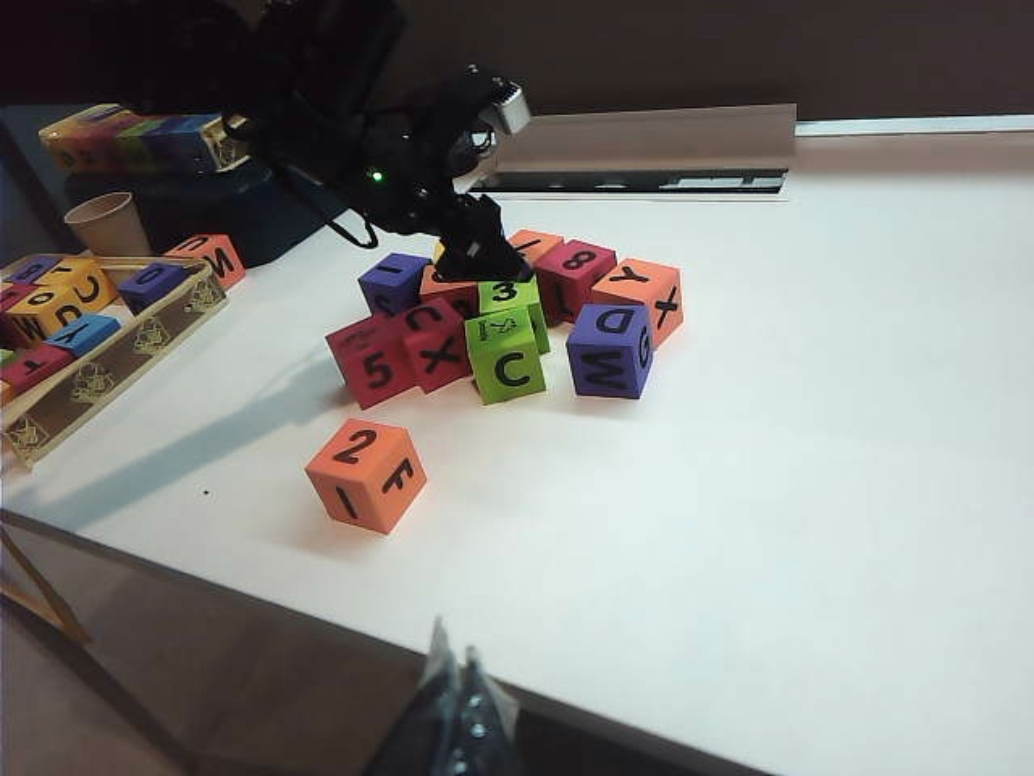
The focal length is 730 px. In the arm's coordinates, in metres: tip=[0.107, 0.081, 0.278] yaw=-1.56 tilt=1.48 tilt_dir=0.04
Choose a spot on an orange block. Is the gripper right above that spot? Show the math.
Orange block: pixel (367, 476)
Going straight down, the gripper lands: below the image
Offset right in the image ~ -0.144 m
Offset up in the image ~ 0.278 m
Image right, in the arm's axes = (cos(yaw), sin(yaw)) = (cos(-1.56), sin(-1.56)) = (0.011, -1.000)
Image up, in the arm's axes = (-sin(yaw), cos(yaw)) = (1.000, 0.011)
Move = offset right * image right + offset up * image up = -0.144 * (0.011, -1.000) + 0.278 * (1.000, 0.011) = (0.276, 0.147) m
Goal = tip + move = (0.107, 0.081) + (0.276, 0.147) = (0.383, 0.228) m
Distance to move = sqrt(0.276**2 + 0.147**2) = 0.313 m
Lined up (within 0.02 m)? 0.313 >= 0.02, so no
